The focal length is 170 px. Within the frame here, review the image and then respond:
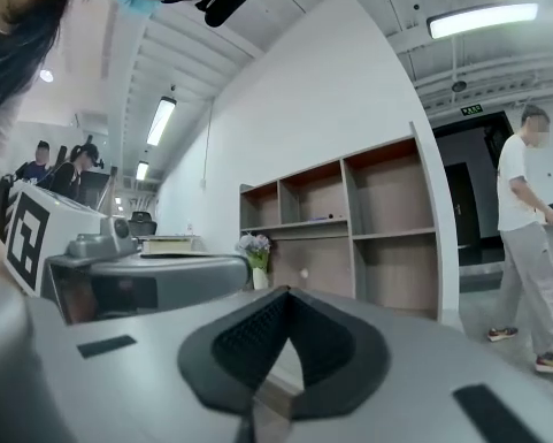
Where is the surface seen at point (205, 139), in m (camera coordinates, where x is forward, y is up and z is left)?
(1.974, 0.990, 0.902)

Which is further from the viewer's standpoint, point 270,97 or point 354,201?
point 270,97

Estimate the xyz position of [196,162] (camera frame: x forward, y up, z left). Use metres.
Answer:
(2.112, 0.739, 1.055)

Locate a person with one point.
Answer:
(532, 241)

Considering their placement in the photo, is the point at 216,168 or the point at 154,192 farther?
the point at 154,192

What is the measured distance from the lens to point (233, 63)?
1505 mm

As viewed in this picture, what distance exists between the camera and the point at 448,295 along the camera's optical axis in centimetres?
38.5

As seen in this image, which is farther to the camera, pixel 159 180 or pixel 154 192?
pixel 154 192

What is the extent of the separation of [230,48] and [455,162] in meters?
3.815

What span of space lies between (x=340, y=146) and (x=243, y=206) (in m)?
0.604

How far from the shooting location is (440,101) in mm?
1605

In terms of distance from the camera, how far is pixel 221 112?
171.7cm

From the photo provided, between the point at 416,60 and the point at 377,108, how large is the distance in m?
1.841

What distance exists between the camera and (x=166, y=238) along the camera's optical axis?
1246mm

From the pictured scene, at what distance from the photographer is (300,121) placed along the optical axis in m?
0.871

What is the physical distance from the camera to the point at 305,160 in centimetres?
83.9

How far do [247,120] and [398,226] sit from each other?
4.300 ft

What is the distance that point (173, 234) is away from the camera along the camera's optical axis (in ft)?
8.925
